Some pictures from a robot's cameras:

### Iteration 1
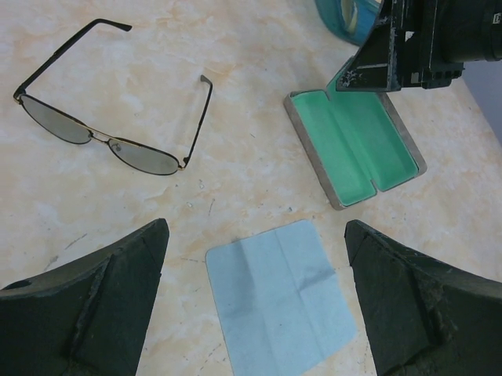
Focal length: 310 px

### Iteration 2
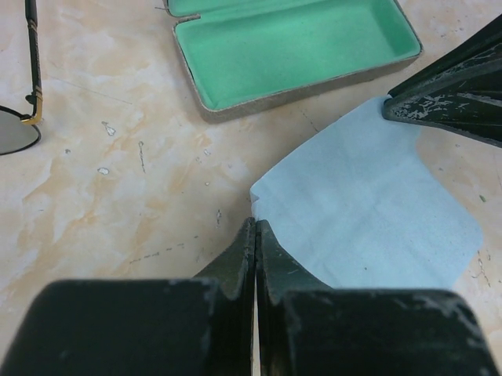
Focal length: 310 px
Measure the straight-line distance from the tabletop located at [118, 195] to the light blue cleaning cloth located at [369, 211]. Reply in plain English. The tabletop located at [118, 195] and the light blue cleaning cloth located at [369, 211] are 145 millimetres apart.
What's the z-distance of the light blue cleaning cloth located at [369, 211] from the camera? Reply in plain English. The depth of the light blue cleaning cloth located at [369, 211] is 185 millimetres.
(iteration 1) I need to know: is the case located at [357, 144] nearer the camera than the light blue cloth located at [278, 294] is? no
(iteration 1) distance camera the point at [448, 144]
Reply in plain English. Along the camera's viewing axis, the point at [448, 144] is 513 millimetres out.
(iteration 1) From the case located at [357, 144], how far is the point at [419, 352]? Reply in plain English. The actual distance between the case located at [357, 144] and the point at [419, 352] is close to 322 millimetres.
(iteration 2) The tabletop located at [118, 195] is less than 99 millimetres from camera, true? no
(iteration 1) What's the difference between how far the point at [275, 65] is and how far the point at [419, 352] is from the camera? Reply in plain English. Behind the point at [419, 352], at a greater camera distance, sits the point at [275, 65], by 337 millimetres.
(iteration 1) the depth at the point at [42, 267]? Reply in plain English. Along the camera's viewing axis, the point at [42, 267] is 236 millimetres out.
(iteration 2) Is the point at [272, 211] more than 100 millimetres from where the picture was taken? yes
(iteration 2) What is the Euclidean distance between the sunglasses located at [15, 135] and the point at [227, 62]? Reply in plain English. The distance separating the sunglasses located at [15, 135] and the point at [227, 62] is roughly 125 millimetres.
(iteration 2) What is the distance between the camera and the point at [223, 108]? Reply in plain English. The point at [223, 108] appears at a camera distance of 171 millimetres.
